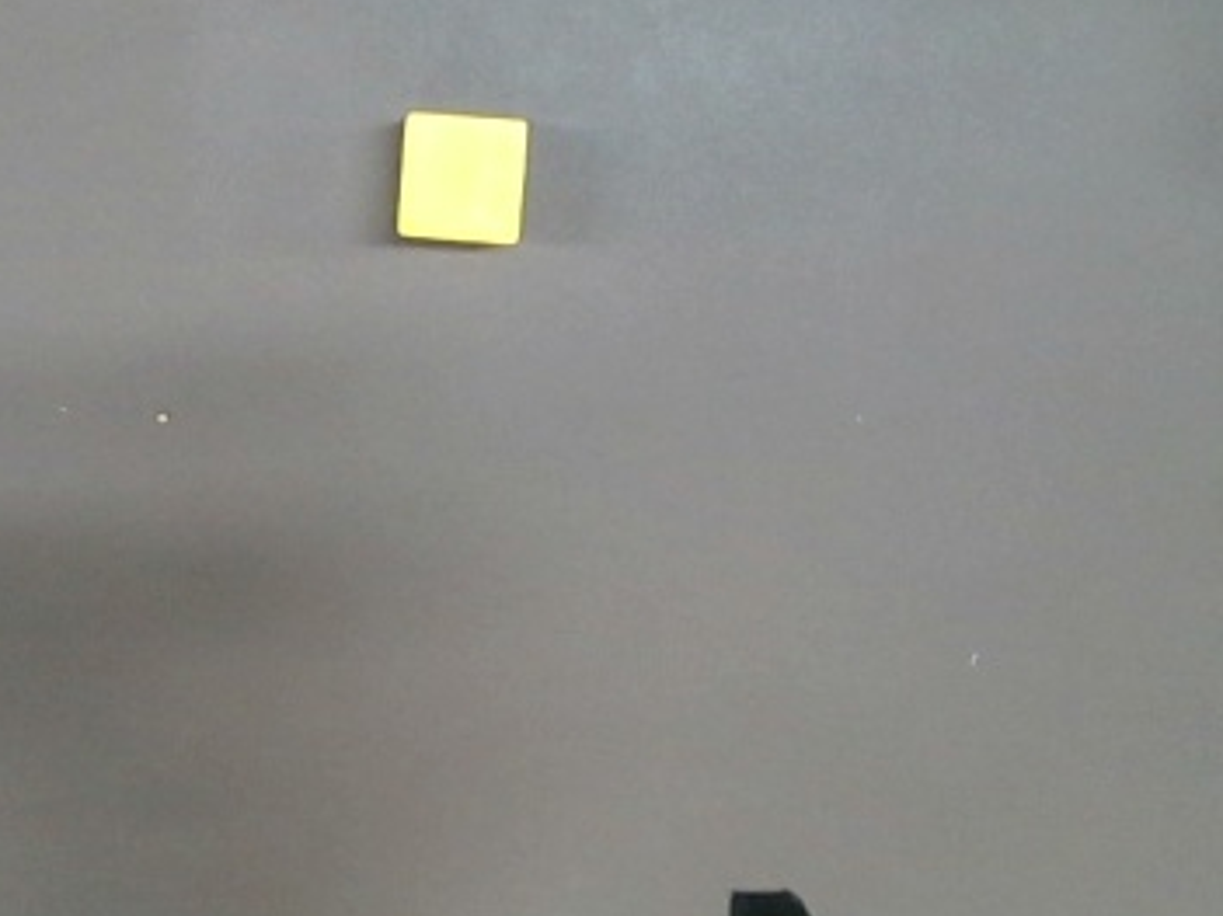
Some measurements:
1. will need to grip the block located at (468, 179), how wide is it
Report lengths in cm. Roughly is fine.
Around 5 cm.
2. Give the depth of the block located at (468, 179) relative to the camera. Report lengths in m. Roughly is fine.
Around 0.55 m.
